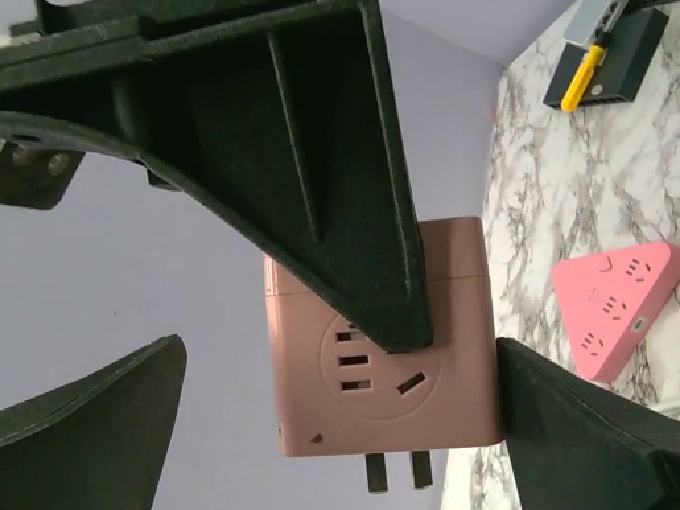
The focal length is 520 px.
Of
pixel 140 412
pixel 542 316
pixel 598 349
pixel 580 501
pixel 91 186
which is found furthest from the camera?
pixel 91 186

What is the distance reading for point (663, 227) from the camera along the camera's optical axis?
19.82 inches

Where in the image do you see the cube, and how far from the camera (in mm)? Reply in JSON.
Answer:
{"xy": [390, 358], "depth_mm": 130}

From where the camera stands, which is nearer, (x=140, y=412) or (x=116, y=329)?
(x=140, y=412)

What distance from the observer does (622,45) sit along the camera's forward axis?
2.021 ft

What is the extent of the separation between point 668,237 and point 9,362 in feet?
2.394

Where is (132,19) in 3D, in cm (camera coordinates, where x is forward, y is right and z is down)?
(12.1, -4.7, -5.3)

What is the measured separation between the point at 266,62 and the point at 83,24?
5.0cm

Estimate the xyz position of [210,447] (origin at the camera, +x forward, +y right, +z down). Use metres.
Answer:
(0.649, -0.164, 0.244)

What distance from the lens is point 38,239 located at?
2.139 ft

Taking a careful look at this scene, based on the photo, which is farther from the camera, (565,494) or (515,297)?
(515,297)

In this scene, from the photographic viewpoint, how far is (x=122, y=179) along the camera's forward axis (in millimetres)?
705

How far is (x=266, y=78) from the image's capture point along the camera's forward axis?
13.0 centimetres

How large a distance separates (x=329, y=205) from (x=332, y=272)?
0.65 inches

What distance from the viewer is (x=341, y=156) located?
0.128 meters

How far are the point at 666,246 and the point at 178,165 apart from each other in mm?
468

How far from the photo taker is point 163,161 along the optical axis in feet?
0.414

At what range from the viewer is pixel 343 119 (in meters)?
0.128
